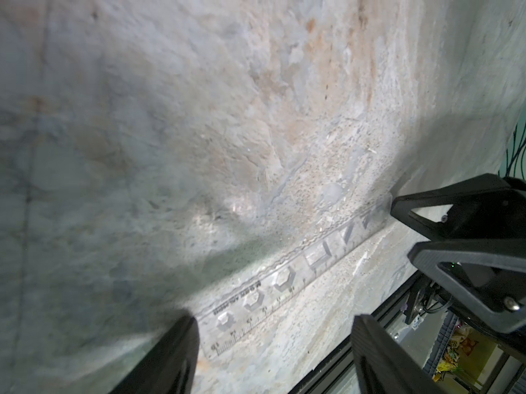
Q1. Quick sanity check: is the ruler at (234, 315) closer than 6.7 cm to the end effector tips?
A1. Yes.

